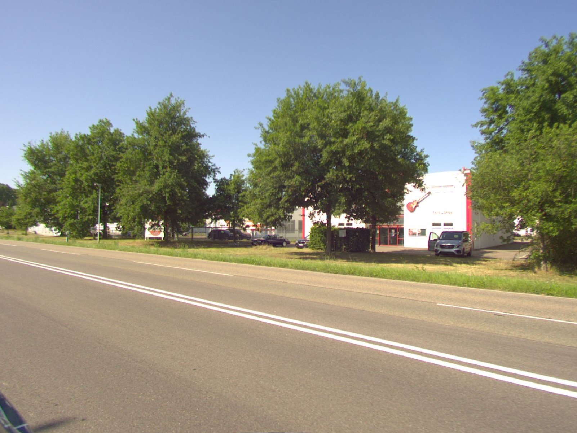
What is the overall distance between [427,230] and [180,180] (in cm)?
2530

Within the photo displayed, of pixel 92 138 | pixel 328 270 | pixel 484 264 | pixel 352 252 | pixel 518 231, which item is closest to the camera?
pixel 328 270

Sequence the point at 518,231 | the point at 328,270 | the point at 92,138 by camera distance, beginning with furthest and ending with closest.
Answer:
the point at 92,138
the point at 518,231
the point at 328,270

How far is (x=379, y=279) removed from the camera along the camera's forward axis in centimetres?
1107

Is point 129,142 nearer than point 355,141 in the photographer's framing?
No

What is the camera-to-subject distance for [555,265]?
16.3 metres

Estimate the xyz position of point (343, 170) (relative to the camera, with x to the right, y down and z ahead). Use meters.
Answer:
(2.77, -2.26, 18.27)

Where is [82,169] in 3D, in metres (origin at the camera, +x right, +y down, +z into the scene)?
(-24.45, -5.37, 41.92)

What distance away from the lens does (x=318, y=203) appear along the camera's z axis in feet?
77.7

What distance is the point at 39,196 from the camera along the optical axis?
4957cm

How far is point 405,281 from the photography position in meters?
10.7

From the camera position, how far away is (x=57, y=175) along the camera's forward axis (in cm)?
5039

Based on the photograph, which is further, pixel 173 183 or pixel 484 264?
pixel 173 183

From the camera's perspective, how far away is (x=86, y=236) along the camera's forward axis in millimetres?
46083

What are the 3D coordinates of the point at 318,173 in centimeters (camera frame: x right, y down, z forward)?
(162, -225, 1946)

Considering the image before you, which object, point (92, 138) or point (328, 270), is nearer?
point (328, 270)

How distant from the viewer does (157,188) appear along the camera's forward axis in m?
31.3

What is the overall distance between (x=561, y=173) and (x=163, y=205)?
28536 millimetres

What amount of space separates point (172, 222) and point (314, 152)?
24382mm

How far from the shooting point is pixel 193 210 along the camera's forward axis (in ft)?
115

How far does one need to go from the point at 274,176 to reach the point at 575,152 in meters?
12.6

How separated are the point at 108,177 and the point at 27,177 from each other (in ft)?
62.3

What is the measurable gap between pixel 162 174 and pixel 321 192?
16.0 m
